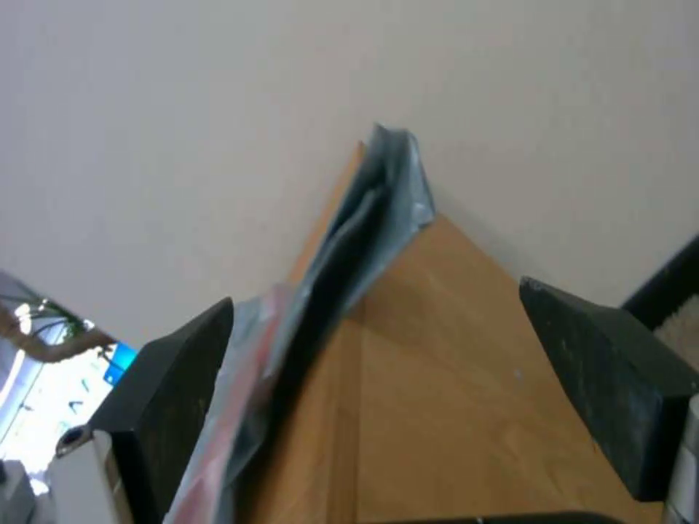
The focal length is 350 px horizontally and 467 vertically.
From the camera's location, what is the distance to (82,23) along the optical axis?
0.339 meters

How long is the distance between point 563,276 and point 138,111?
1.706 feet

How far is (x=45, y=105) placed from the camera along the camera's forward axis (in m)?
0.371

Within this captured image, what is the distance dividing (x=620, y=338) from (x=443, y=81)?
31.1 centimetres

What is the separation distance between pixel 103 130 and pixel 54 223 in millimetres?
127

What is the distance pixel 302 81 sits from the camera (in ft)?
1.172

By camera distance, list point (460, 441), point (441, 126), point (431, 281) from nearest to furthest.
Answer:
point (460, 441), point (431, 281), point (441, 126)

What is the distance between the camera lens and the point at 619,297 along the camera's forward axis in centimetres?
46.6

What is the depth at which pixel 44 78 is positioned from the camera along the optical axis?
0.361 m

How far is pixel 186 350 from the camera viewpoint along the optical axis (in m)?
0.095

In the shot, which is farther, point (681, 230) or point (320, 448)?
point (681, 230)

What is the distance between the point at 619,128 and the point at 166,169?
19.50 inches

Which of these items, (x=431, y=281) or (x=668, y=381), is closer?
(x=668, y=381)

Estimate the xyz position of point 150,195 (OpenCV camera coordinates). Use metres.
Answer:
(-0.231, -0.060, 0.410)

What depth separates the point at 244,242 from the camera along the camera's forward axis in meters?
0.433

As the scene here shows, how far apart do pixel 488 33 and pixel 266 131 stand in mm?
234

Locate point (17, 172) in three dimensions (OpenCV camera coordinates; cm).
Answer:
(-38.0, -8.0, 40.2)

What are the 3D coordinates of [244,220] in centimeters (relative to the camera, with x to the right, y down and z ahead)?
(-12.5, -4.0, 42.1)

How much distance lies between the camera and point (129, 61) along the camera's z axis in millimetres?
353

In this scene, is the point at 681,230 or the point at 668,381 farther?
the point at 681,230

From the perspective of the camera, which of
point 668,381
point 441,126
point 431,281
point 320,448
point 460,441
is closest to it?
point 668,381

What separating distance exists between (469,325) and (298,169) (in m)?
0.222

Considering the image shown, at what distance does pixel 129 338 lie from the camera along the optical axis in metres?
0.498
